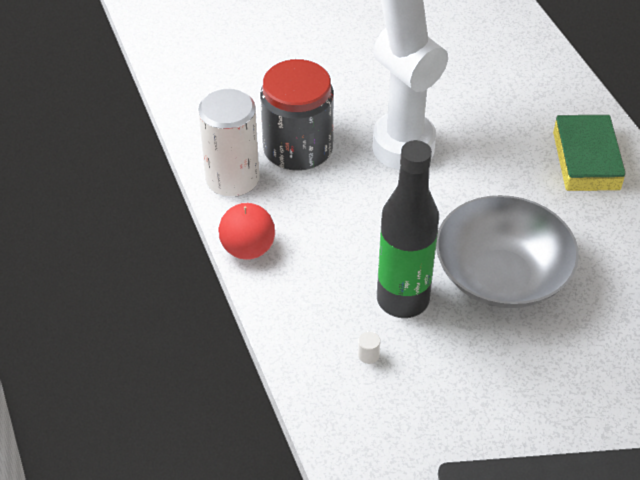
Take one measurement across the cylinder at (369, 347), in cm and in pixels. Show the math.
Actual size: about 3.3 cm
Endpoints: (369, 332), (369, 363)
Size in the image = 363 - 332 = 31 px
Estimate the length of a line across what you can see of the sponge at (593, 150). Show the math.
Actual size: about 7.3 cm
Endpoints: (559, 158), (618, 146)
Size in the image = sqrt((618 - 559)^2 + (158 - 146)^2) = 60 px
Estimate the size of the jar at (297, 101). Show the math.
Actual size: about 13.2 cm
Endpoints: (297, 59), (297, 169)
Size in the image = 169 - 59 = 110 px
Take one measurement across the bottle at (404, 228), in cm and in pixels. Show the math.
Actual size: about 5.8 cm
Endpoints: (381, 226), (437, 232)
Size in the image = sqrt((437 - 381)^2 + (232 - 226)^2) = 56 px
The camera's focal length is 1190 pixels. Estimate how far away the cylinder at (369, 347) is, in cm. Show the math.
Distance from the camera = focal length * actual size / size in the image = 1190 * 3.3 / 31 = 126.7 cm
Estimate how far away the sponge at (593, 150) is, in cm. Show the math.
Distance from the camera = focal length * actual size / size in the image = 1190 * 7.3 / 60 = 144.8 cm
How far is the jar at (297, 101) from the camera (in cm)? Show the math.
Distance from the camera = focal length * actual size / size in the image = 1190 * 13.2 / 110 = 142.8 cm
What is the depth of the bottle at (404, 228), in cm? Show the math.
Distance from the camera = focal length * actual size / size in the image = 1190 * 5.8 / 56 = 123.2 cm
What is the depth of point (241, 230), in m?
1.32
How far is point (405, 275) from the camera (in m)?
1.25
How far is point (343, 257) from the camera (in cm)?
136.9
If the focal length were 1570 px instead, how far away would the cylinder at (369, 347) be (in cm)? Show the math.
Distance from the camera = focal length * actual size / size in the image = 1570 * 3.3 / 31 = 167.1 cm
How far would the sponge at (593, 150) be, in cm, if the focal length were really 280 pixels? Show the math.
Distance from the camera = focal length * actual size / size in the image = 280 * 7.3 / 60 = 34.1 cm
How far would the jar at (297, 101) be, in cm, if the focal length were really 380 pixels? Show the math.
Distance from the camera = focal length * actual size / size in the image = 380 * 13.2 / 110 = 45.6 cm
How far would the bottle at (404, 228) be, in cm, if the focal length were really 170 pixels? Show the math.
Distance from the camera = focal length * actual size / size in the image = 170 * 5.8 / 56 = 17.6 cm
